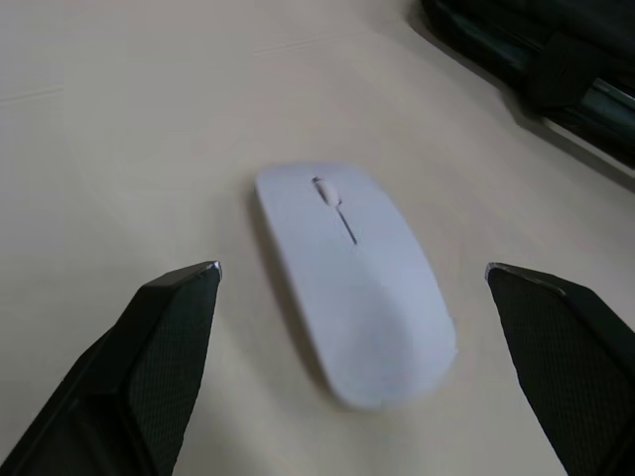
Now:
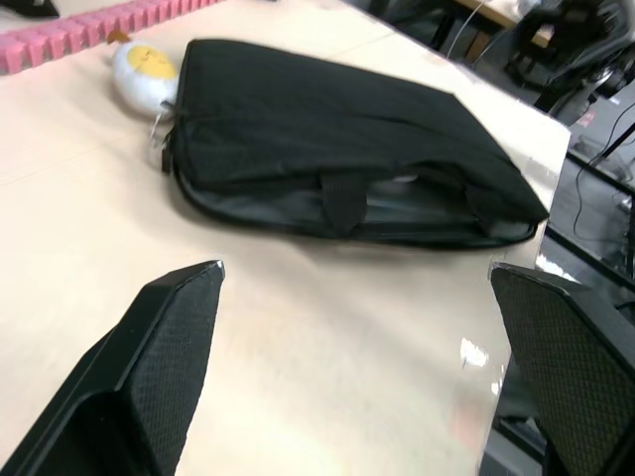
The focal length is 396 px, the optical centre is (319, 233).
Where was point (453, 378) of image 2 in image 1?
out of view
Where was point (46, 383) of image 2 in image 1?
hidden
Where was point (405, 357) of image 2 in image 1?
out of view
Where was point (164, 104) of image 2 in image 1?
out of view
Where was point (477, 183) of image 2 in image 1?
out of view
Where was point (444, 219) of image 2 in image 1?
out of view
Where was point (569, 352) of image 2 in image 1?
on the gripper
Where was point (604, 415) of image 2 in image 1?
on the gripper
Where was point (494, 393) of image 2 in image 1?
out of view
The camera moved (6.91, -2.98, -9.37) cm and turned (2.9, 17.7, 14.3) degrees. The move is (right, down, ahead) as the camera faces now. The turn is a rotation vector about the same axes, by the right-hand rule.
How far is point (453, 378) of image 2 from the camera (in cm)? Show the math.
In image 1: out of view, so can't triangulate
Depth ≈ 26.4 cm
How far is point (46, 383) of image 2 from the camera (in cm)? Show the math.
In image 1: hidden, so can't triangulate
Depth ≈ 19.9 cm
